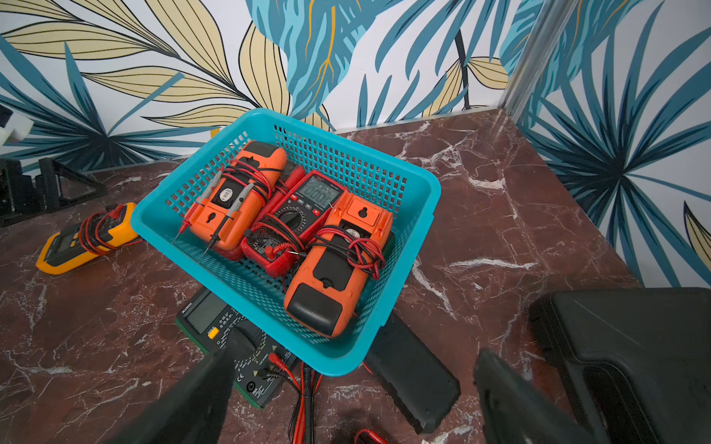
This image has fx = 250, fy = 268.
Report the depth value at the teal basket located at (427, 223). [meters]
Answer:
Somewhere near 0.303 meters.
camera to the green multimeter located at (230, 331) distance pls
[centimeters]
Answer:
About 32.4 centimeters.
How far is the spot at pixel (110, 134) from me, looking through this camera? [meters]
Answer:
Maybe 0.512 meters.
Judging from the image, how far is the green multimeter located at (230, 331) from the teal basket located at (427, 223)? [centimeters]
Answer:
Straight line: 28.2 centimeters.
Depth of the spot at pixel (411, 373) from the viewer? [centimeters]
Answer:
It's roughly 27.3 centimeters from the lens.
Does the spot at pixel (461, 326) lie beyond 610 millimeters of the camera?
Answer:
No
